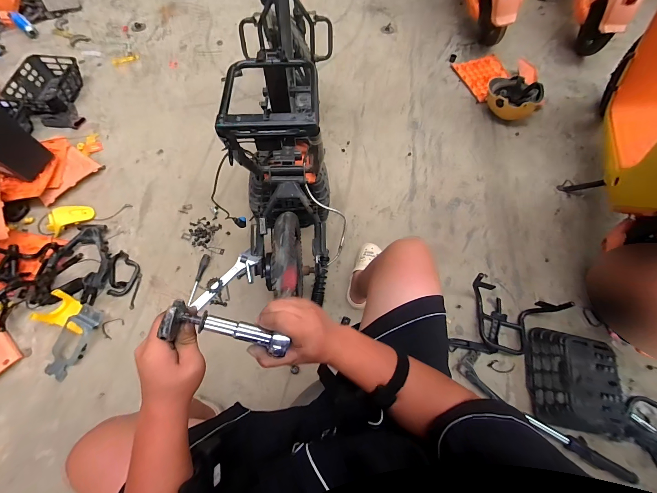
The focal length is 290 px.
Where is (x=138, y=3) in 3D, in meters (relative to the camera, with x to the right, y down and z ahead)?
(-1.227, -1.570, 1.852)

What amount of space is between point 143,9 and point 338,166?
5.630 ft

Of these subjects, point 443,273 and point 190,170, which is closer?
point 443,273

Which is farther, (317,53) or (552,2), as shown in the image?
(552,2)

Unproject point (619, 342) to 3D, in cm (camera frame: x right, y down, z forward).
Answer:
(108.6, 35.8, 107.0)

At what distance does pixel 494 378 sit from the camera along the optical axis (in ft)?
3.324

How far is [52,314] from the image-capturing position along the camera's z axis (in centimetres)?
101.1

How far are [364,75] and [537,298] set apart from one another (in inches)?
56.35

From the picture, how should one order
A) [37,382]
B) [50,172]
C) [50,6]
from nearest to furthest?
[37,382] < [50,172] < [50,6]

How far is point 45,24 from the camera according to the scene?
1.706 m

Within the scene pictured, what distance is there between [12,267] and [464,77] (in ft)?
7.333

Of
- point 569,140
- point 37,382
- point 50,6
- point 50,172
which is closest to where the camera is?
point 37,382

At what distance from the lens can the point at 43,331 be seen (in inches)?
39.99

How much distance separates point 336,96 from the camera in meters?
1.561

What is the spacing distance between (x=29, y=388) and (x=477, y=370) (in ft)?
4.923

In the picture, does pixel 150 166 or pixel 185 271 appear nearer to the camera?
pixel 185 271

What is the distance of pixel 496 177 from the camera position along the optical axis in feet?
4.483

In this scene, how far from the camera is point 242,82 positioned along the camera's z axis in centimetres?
147.6

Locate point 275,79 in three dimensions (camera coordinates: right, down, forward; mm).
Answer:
(-140, -445, 764)

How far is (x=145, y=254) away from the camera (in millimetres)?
1170

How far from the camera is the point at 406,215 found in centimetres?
127.3

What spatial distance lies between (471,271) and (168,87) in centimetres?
180.0

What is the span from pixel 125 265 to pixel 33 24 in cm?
175.9
